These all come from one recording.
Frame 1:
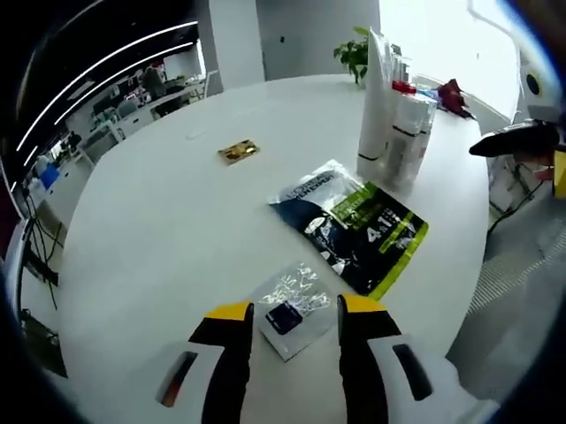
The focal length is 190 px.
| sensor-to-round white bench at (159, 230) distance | 20 centimetres. |
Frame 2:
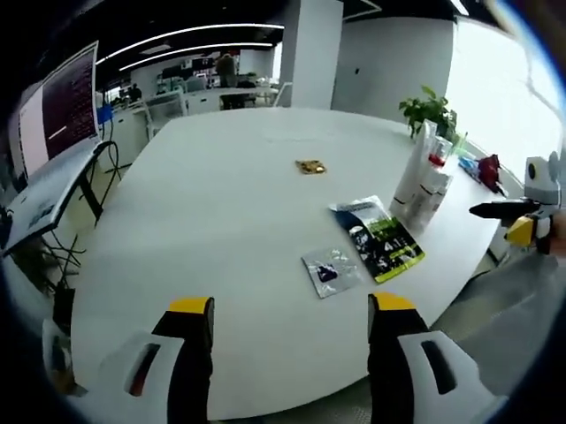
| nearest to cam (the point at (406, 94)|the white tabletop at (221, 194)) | The white tabletop at (221, 194). |
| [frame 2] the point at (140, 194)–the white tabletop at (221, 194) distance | 20 centimetres. |
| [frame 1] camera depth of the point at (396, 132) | 16 centimetres. |
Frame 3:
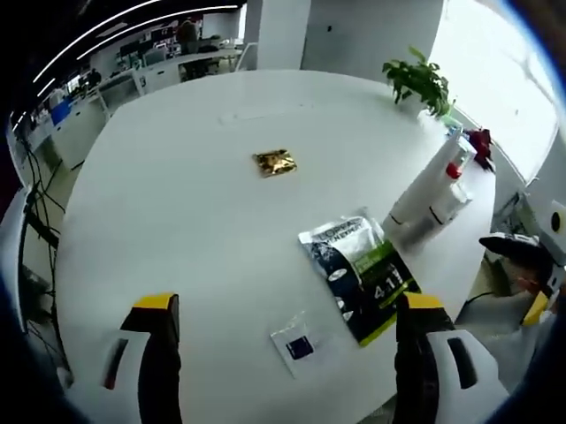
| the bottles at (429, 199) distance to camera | 17 centimetres. |
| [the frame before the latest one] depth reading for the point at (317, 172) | 41 centimetres. |
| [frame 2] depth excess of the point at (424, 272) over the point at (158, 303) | 5 centimetres. |
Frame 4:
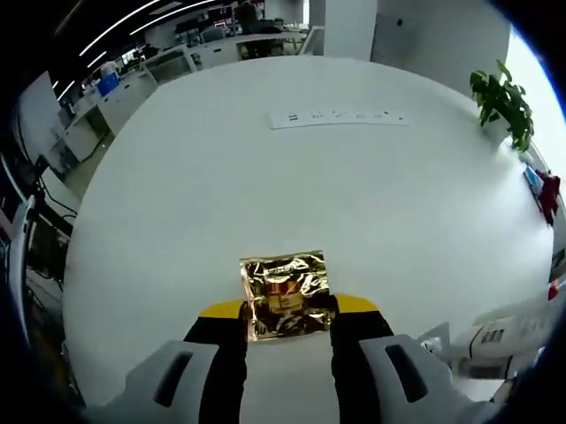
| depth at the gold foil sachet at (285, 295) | 11 centimetres. |
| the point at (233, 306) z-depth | 9 centimetres. |
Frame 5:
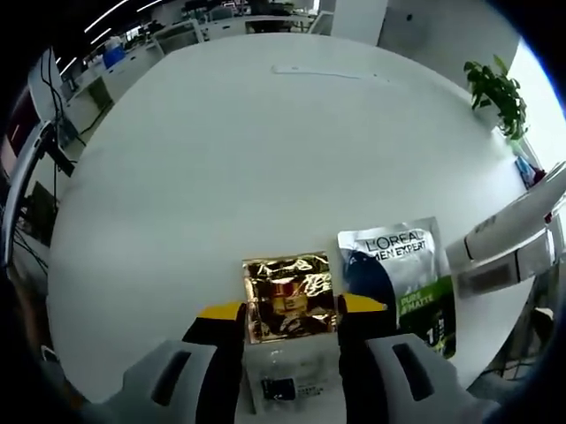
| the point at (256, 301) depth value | 11 centimetres. |
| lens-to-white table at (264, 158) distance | 18 centimetres. |
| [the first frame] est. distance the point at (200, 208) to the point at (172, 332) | 15 centimetres. |
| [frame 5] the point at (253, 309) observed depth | 11 centimetres. |
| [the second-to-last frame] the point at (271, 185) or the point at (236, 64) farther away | The point at (236, 64). |
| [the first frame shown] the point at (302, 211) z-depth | 20 centimetres. |
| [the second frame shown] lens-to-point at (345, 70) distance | 262 centimetres. |
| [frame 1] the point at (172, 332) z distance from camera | 12 centimetres. |
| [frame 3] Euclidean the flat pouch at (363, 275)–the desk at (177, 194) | 28 centimetres. |
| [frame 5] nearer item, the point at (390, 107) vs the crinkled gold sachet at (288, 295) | The crinkled gold sachet at (288, 295). |
